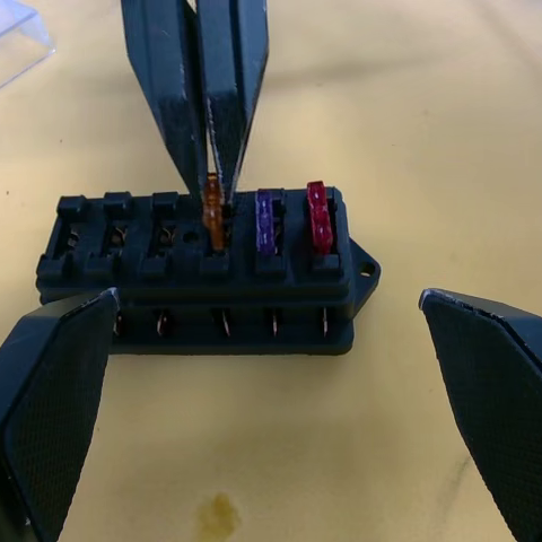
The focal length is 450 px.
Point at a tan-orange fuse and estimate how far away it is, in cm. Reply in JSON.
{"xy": [215, 218], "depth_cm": 12.2}
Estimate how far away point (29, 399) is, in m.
0.062
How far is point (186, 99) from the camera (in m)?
0.109
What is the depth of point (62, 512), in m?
0.070
